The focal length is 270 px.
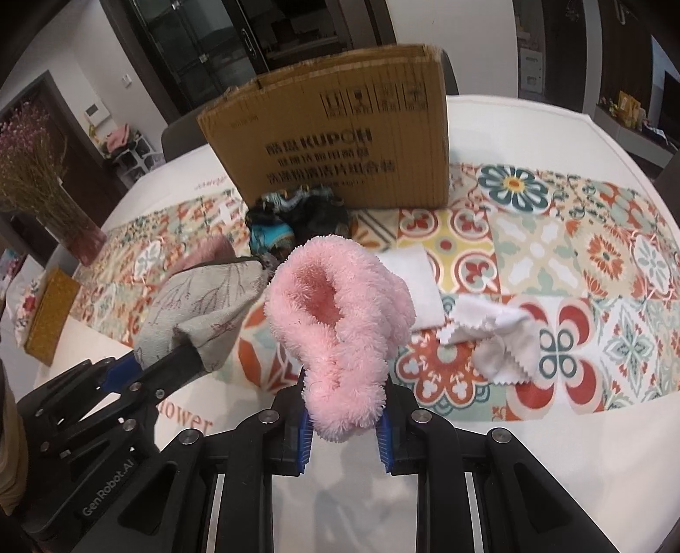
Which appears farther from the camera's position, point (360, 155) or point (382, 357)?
point (360, 155)

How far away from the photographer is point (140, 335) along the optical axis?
123 millimetres

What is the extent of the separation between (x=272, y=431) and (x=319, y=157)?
0.23 metres

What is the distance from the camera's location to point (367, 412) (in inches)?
2.93

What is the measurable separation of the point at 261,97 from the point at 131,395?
0.742 ft

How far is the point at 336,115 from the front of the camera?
19.0 centimetres

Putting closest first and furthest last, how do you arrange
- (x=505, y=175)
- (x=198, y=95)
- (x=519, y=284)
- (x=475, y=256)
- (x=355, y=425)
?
(x=355, y=425)
(x=519, y=284)
(x=475, y=256)
(x=505, y=175)
(x=198, y=95)

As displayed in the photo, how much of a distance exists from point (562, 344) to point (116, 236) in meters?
0.87

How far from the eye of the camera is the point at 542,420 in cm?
12.5

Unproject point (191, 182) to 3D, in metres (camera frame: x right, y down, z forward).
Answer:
(-0.325, -0.212, 0.503)

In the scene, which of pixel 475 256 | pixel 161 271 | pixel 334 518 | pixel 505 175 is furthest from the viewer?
pixel 161 271

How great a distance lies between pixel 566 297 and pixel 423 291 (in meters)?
0.13

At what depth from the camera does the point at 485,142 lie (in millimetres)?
314

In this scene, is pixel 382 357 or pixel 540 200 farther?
pixel 540 200

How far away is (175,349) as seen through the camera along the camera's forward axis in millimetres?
121

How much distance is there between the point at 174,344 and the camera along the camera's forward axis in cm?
12.5

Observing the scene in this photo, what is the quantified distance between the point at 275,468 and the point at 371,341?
0.05m

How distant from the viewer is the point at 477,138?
0.32 metres

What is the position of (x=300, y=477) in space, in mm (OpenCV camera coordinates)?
(-29, 141, 149)

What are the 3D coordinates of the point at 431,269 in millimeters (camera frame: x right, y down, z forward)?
(74, -6, 211)

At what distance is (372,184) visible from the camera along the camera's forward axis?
9.70 inches

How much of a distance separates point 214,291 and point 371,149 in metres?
0.17
